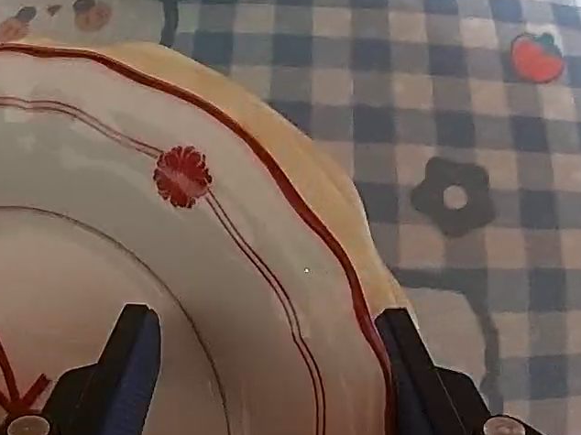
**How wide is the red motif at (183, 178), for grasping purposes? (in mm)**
12 mm or so.

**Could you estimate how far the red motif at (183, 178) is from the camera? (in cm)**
Depth: 11.4 cm.

